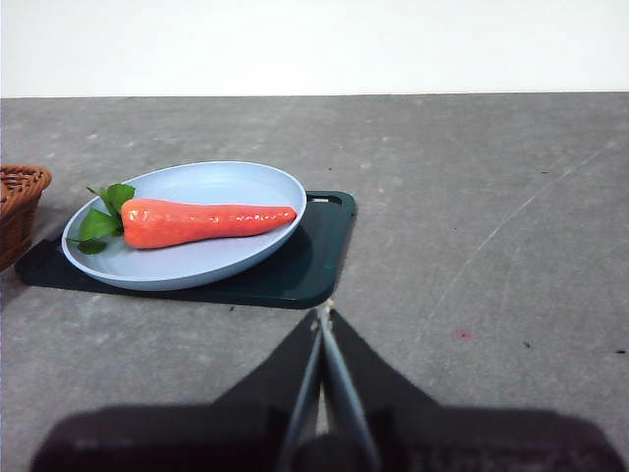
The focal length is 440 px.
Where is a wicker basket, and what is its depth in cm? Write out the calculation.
Position in the image: (25, 182)
Endpoints: (26, 165), (26, 250)
Apparent span = 250 - 165 = 85 px
True span ≈ 7.6 cm
Depth = focal length · true span / apparent span = 440 · 7.6 / 85 = 39.3 cm
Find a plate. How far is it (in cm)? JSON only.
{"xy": [114, 263], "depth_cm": 35.9}
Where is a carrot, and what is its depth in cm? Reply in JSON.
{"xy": [155, 223], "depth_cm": 35.0}
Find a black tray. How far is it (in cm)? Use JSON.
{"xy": [296, 277], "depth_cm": 33.4}
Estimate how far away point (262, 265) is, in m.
0.350
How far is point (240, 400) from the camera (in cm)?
7.8
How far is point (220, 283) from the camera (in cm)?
33.2
